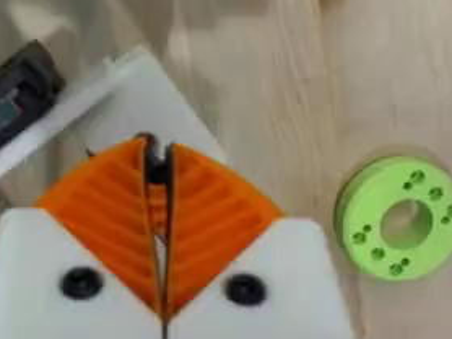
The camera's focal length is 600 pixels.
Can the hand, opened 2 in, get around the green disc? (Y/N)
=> N.
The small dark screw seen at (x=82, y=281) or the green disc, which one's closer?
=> small dark screw
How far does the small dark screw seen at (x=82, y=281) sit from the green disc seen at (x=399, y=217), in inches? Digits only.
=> 13.8
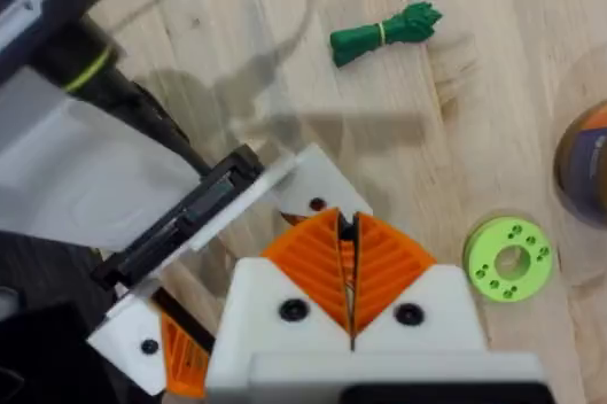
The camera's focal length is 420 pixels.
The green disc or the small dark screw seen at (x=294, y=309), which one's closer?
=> small dark screw
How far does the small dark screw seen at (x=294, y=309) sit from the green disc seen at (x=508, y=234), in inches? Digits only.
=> 13.3
